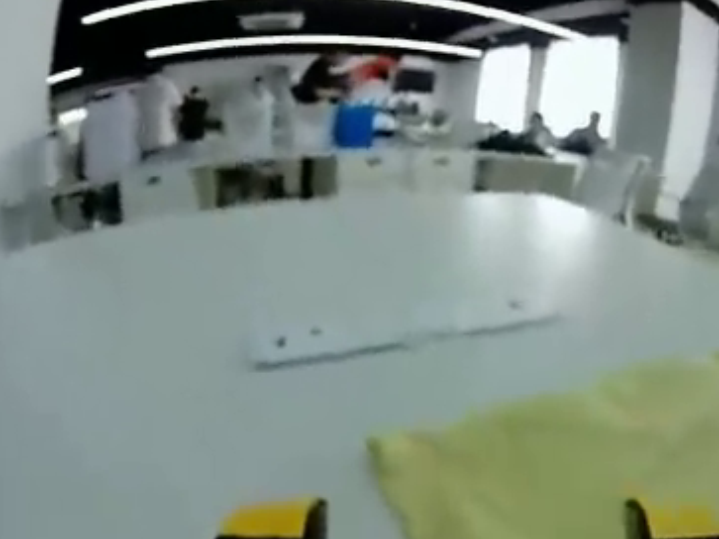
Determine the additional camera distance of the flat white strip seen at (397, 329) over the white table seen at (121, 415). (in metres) approximately 0.10 meters
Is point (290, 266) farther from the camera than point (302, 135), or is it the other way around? point (302, 135)
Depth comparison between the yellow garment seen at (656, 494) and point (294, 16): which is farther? point (294, 16)
